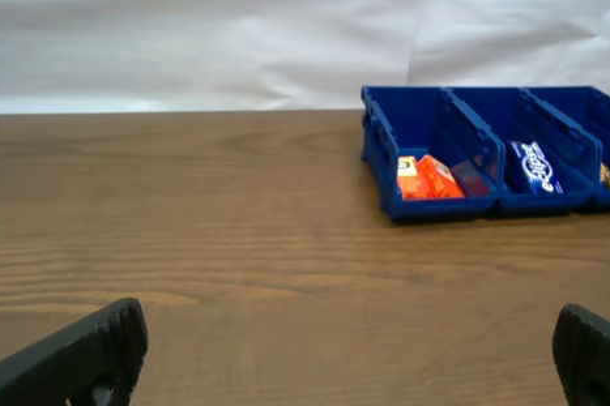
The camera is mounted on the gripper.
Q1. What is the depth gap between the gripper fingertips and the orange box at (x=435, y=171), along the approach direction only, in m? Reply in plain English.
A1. In the pointing direction, the distance still to close between the jaws and the orange box at (x=435, y=171) is 0.310m.

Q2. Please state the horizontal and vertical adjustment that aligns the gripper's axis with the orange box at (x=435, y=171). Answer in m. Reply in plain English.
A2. The alignment correction needed for the orange box at (x=435, y=171) in the gripper frame is 0.074m right and 0.113m down.

